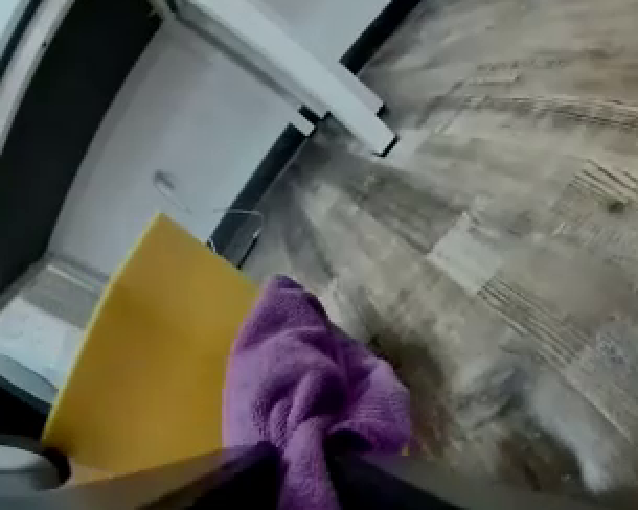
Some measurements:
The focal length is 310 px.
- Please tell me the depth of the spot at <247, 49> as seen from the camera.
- Around 43.7 in.
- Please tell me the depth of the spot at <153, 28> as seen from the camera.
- Around 37.0 in.
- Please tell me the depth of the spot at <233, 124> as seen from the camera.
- Around 48.6 in.
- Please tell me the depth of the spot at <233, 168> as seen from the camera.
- Around 51.3 in.
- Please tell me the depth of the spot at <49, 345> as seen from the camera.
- Around 41.4 in.
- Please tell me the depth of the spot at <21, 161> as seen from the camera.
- Around 24.8 in.
